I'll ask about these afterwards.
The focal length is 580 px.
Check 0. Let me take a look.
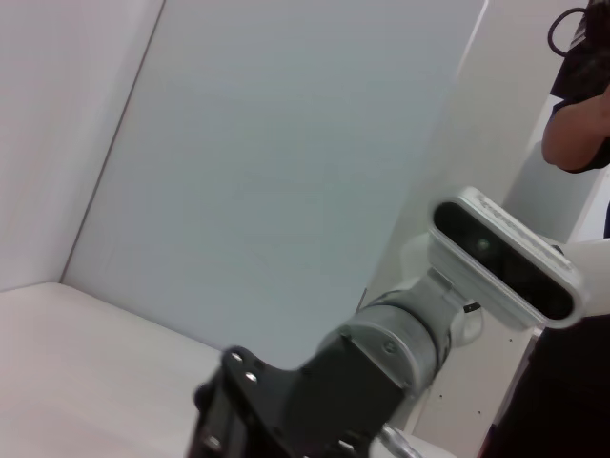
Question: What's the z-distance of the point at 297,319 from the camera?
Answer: 76.4cm

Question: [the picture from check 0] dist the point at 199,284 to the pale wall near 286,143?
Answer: 22.1cm

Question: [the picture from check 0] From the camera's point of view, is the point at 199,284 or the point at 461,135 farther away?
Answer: the point at 461,135

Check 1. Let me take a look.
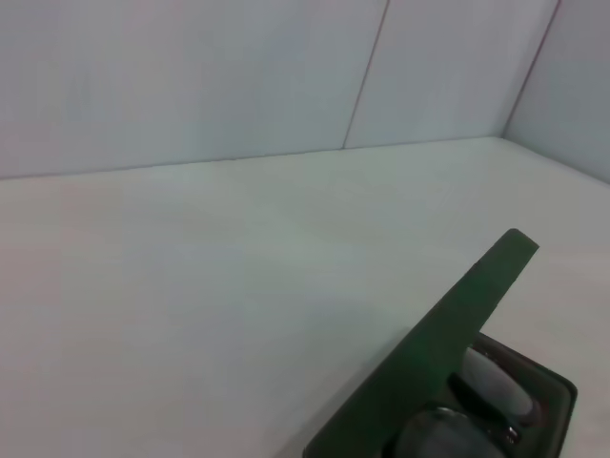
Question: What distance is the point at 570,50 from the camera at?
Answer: 79.8cm

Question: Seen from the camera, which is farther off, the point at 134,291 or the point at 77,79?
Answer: the point at 77,79

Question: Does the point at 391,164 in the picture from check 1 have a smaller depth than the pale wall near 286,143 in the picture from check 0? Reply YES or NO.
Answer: YES

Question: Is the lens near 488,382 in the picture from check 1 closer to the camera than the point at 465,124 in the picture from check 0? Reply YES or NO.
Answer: YES

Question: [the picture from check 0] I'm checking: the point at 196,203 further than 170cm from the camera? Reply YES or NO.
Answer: NO

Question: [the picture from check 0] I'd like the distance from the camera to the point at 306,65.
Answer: 74.8cm

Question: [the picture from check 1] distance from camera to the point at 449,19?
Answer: 61.1cm

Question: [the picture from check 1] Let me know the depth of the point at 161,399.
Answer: 23.9cm

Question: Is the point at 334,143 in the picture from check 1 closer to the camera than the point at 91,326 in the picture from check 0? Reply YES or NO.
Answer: YES

